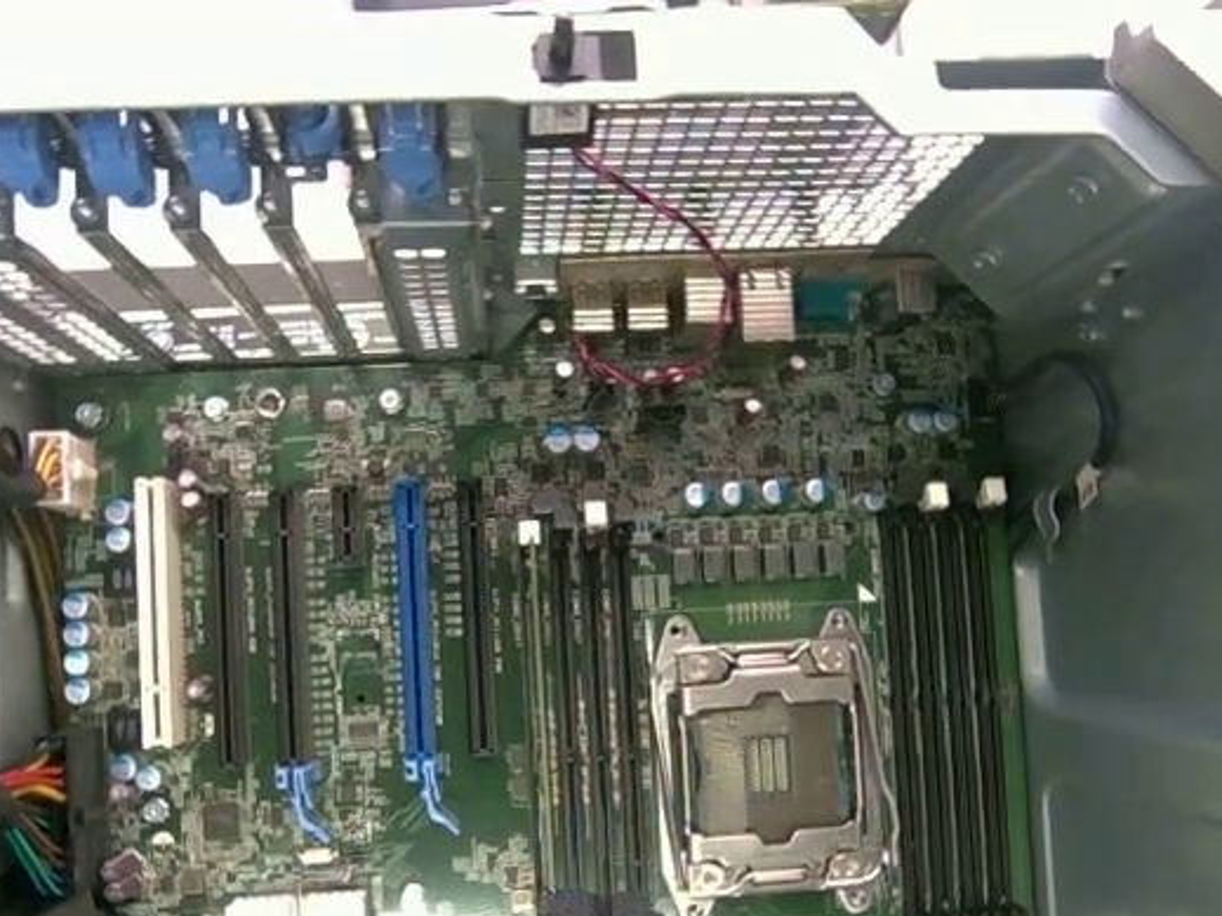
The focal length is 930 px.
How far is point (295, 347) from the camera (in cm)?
29.7
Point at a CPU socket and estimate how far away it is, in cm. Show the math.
Position in the image: (773, 775)
Opposite edges: (763, 645), (780, 891)
Size in pixels = √((780 − 763)² + (891 − 645)²) = 247 px
True size ≈ 8.3 cm
Depth = focal length × true size ÷ size in pixels = 930 × 8.3 ÷ 247 = 31.3 cm
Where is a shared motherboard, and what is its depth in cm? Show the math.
Position in the image: (448, 648)
Opposite edges: (108, 742), (1012, 673)
Size in pixels = √((1012 − 108)² + (742 − 673)²) = 907 px
True size ≈ 30.7 cm
Depth = focal length × true size ÷ size in pixels = 930 × 30.7 ÷ 907 = 31.5 cm
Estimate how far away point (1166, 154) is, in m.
0.193
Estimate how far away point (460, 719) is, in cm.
31.2
